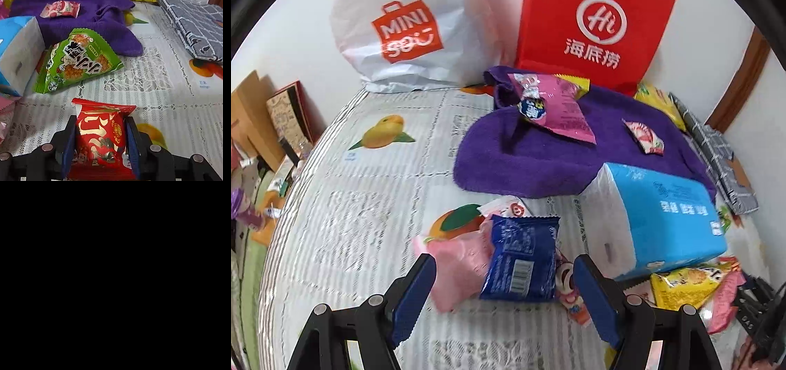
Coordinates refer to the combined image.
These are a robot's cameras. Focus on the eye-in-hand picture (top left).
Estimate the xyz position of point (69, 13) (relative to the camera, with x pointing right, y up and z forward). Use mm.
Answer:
(-74, 139, 231)

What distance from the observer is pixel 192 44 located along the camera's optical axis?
179 millimetres

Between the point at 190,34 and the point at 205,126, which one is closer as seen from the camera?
the point at 205,126

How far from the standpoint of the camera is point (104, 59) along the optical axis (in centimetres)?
14.3

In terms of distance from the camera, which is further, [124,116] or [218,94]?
[218,94]

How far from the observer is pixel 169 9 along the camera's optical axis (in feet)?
0.741

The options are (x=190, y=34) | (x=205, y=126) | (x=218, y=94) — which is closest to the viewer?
(x=205, y=126)

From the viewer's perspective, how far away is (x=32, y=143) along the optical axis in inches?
4.27

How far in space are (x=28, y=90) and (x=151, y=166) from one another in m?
0.140

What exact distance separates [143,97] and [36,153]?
11.2 centimetres

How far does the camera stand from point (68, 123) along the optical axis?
99 mm

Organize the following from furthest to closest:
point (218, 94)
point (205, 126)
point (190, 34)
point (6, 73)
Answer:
point (190, 34) → point (218, 94) → point (205, 126) → point (6, 73)

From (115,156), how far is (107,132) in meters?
0.017

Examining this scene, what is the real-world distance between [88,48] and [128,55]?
6.9cm

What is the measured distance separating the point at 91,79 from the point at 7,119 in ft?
0.314

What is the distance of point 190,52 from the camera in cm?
19.5

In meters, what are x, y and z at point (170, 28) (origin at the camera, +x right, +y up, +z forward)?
(0.114, 0.115, 0.243)

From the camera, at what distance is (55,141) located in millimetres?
81

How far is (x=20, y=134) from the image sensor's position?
0.112 meters

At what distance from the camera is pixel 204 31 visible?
0.678 ft

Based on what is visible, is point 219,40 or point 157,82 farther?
point 219,40

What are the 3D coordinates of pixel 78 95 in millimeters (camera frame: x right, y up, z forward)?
(-33, -5, 144)

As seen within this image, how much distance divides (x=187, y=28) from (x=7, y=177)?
0.854 ft
